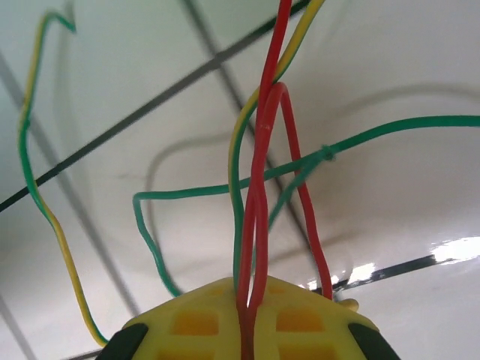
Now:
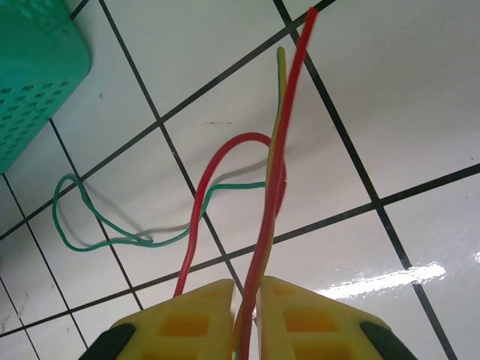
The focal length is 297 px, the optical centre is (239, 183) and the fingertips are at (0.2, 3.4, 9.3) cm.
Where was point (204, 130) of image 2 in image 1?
[114, 185]
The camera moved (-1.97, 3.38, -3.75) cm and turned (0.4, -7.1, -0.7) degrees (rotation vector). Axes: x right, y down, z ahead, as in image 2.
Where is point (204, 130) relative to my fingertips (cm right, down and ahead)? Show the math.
Match in image 1: (114, 185)
Lens distortion: small
With the camera's turn undone = (114, 185) rotated by (-0.4, 7.1, 0.7) degrees = (155, 186)
Disparity in y = 186 - 130 = 56 px
Pixels from centre = 186 - 183 = 3 px
Depth = (focal length · move down - pixels from centre · move ahead) / disparity = (297 · 3.38 - 3 · (-3.75)) / 56 = (1003.86 - (-11.25)) / 56 = 1015.11 / 56 = 18.1 cm
Right of the camera = (x - centre x) · depth / focal length = (204 - 239) · 18.1 / 297 = -2.1 cm
Down from the camera = (y - centre y) · depth / focal length = (130 - 183) · 18.1 / 297 = -3.2 cm
Offset = (right, down, depth) - fingertips = (-2.1, -3.2, 18.1) - (0.2, 3.4, 9.3) = (-2.3, -6.6, 8.8) cm
Between the fingers? no
